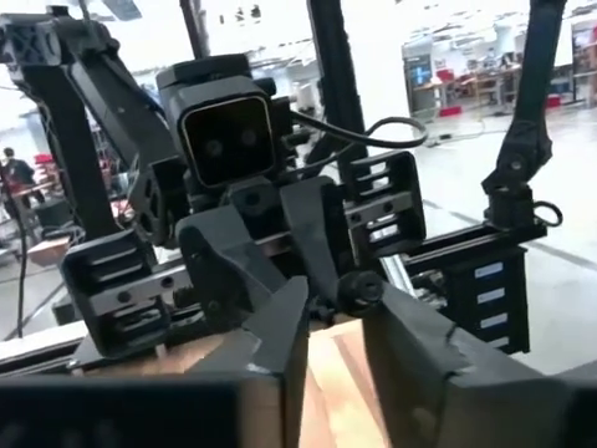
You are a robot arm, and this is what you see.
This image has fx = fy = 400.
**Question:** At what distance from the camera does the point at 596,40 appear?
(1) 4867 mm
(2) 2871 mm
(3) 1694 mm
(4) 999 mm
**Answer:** (1) 4867 mm

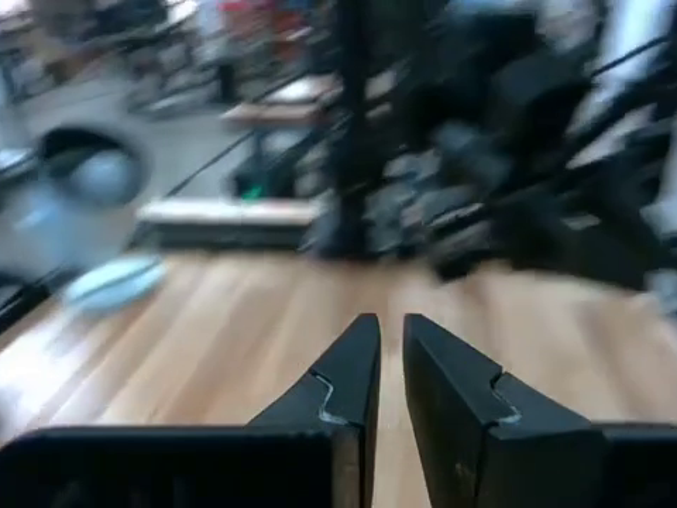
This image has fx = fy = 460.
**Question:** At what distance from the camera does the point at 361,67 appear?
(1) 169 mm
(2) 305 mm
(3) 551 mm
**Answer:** (3) 551 mm

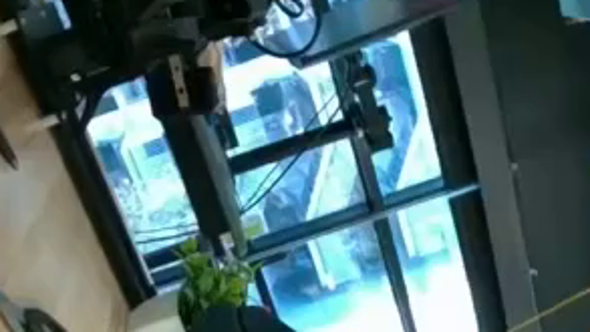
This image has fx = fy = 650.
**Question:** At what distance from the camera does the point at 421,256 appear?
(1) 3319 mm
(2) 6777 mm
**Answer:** (1) 3319 mm

